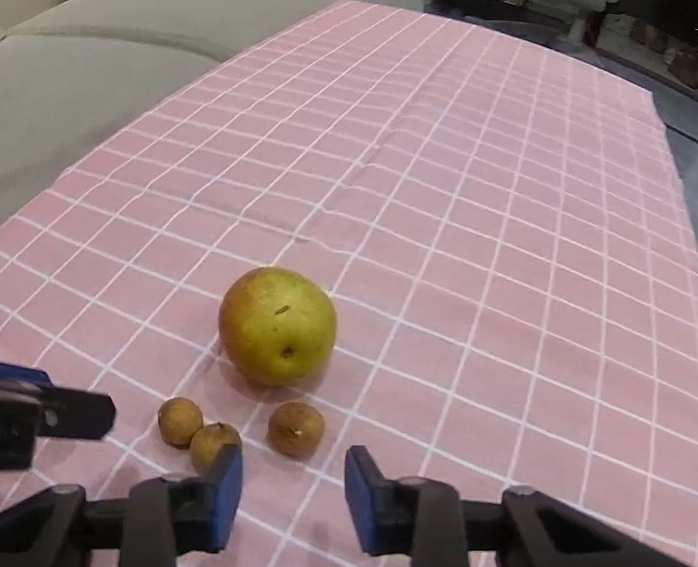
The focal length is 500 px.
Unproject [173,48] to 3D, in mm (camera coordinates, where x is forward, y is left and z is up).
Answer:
(681, 256, 366)

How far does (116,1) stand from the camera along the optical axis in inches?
32.78

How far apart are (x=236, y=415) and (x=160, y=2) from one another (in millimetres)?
874

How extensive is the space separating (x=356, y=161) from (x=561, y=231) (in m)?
0.19

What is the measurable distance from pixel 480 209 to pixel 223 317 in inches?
9.94

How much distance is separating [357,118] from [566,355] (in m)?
0.32

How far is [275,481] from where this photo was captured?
0.24m

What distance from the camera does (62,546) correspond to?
6.1 centimetres

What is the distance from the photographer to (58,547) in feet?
0.19

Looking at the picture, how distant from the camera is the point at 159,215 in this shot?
0.38 m

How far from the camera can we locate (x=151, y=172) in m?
0.42

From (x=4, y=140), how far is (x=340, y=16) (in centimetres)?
58.6

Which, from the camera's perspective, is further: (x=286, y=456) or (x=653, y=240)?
(x=653, y=240)

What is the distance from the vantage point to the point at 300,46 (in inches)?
26.15

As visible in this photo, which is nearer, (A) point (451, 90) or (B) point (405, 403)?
(B) point (405, 403)

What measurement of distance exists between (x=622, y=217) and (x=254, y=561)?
0.44 metres

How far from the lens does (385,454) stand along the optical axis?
0.840 ft

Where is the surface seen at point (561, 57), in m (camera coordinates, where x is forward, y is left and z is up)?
(0.797, -0.391, 0.415)

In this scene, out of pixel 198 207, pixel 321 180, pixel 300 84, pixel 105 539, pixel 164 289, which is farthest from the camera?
pixel 300 84

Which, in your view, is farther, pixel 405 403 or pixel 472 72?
pixel 472 72

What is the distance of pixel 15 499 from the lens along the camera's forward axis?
0.679 ft

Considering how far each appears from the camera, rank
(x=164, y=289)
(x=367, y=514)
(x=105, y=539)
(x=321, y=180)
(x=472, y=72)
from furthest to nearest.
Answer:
1. (x=472, y=72)
2. (x=321, y=180)
3. (x=164, y=289)
4. (x=367, y=514)
5. (x=105, y=539)

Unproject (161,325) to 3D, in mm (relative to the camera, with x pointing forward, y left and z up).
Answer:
(300, 117, -25)
